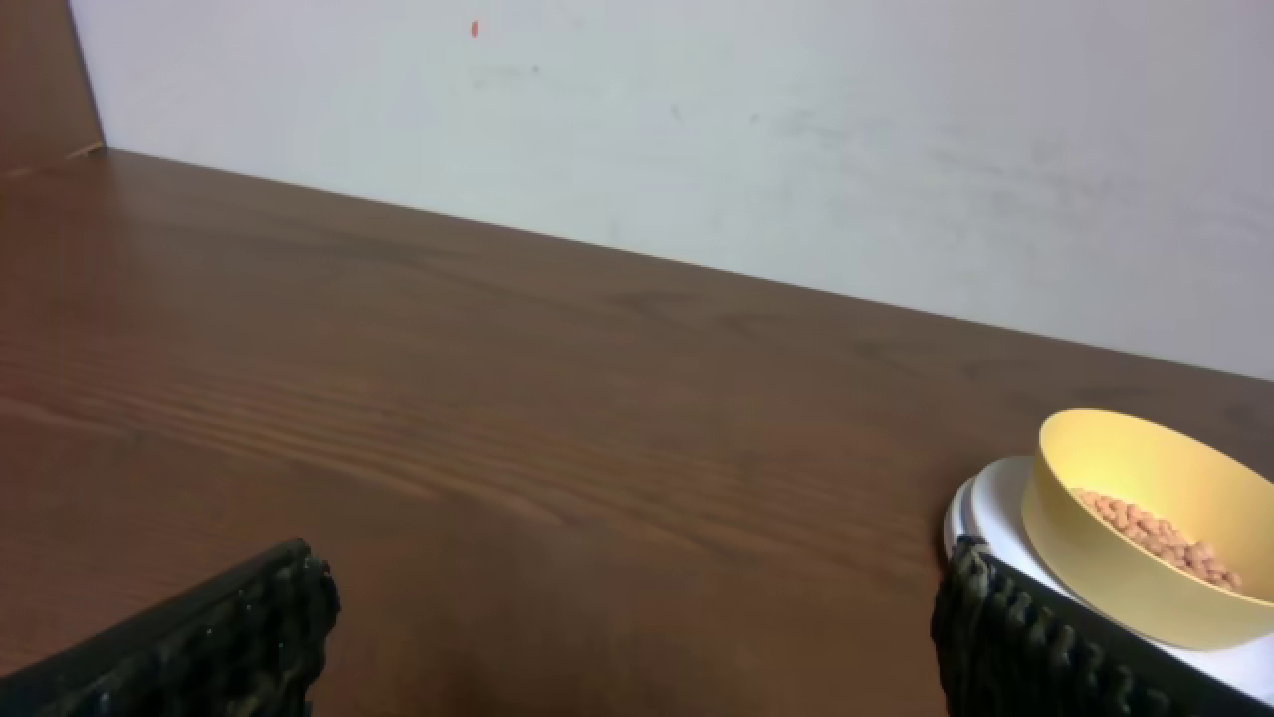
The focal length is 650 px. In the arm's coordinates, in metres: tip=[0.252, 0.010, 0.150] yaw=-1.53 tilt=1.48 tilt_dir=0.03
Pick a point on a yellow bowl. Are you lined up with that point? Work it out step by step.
Yellow bowl: at (1111, 455)
Spot straight below the gripper: below the picture
Error right in the picture ~ 0.262 m
Error up in the picture ~ 0.197 m
Picture right, in the arm's axes = (cos(yaw), sin(yaw)) = (cos(-1.53), sin(-1.53)) = (0.041, -0.999)
Picture up, in the arm's axes = (-sin(yaw), cos(yaw)) = (0.999, 0.041)
Move = error right * picture right + error up * picture up = 0.262 * (0.041, -0.999) + 0.197 * (0.999, 0.041) = (0.208, -0.254) m
Target = tip + move = (0.252, 0.010) + (0.208, -0.254) = (0.460, -0.244) m
Length of the move = sqrt(0.208**2 + (-0.254)**2) = 0.328 m
Lined up (within 0.02 m)? 0.328 >= 0.02, so no
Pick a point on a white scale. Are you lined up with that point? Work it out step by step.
White scale: at (984, 514)
Spot straight below the gripper: below the picture
Error right in the picture ~ 0.190 m
Error up in the picture ~ 0.167 m
Picture right, in the arm's axes = (cos(yaw), sin(yaw)) = (cos(-1.53), sin(-1.53)) = (0.041, -0.999)
Picture up, in the arm's axes = (-sin(yaw), cos(yaw)) = (0.999, 0.041)
Move = error right * picture right + error up * picture up = 0.190 * (0.041, -0.999) + 0.167 * (0.999, 0.041) = (0.175, -0.183) m
Target = tip + move = (0.252, 0.010) + (0.175, -0.183) = (0.427, -0.173) m
Length of the move = sqrt(0.175**2 + (-0.183)**2) = 0.253 m
Lined up (within 0.02 m)? 0.253 >= 0.02, so no
